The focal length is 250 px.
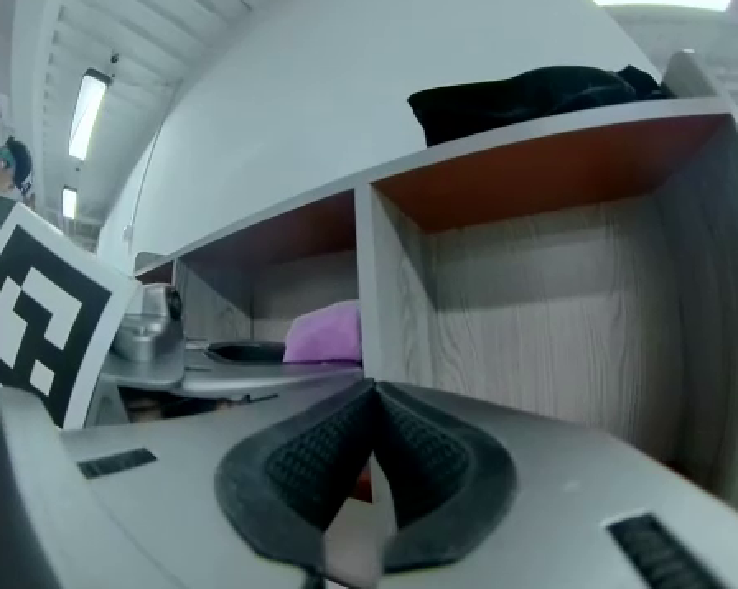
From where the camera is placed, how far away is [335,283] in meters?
0.325

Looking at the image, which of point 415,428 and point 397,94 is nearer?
point 415,428

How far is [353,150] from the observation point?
0.331 meters

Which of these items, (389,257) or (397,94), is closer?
(389,257)

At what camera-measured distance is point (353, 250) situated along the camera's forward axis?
0.314 metres

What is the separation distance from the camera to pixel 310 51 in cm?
42.0

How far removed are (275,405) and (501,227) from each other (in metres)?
0.244

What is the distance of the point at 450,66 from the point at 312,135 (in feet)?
0.849

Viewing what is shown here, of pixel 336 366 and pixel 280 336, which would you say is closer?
pixel 336 366

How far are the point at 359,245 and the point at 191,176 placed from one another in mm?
847

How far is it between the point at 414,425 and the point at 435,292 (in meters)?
0.190

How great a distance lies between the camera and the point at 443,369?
25.1cm

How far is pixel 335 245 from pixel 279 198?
19.6 centimetres

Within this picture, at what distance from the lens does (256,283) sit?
1.338 ft

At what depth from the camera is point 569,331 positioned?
0.194 metres

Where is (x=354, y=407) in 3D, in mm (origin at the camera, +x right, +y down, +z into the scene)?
(-5, 45, 95)

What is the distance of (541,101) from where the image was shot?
132 millimetres

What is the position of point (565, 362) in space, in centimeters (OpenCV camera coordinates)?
(18.0, 6.9, 19.4)

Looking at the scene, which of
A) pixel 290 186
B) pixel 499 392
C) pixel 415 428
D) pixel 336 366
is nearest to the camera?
pixel 415 428

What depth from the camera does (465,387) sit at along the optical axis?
0.239 metres

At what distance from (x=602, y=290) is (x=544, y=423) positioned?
0.201 metres

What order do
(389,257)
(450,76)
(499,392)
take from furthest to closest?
(450,76) → (499,392) → (389,257)

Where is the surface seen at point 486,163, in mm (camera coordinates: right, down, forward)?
(71, -77, 127)
